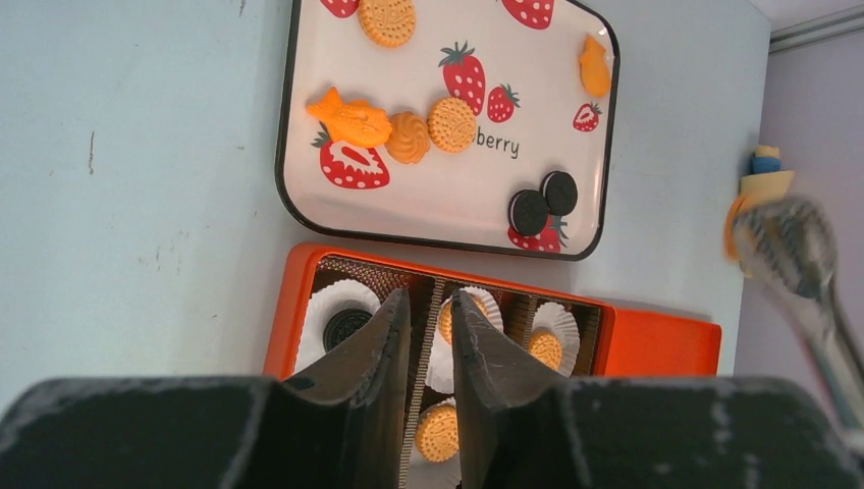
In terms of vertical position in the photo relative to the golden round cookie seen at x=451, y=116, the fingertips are further down.
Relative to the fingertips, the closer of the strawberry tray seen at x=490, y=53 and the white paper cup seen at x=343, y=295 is the white paper cup.
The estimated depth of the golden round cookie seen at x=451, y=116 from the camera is 15 inches.
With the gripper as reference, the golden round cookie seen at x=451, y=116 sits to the right.
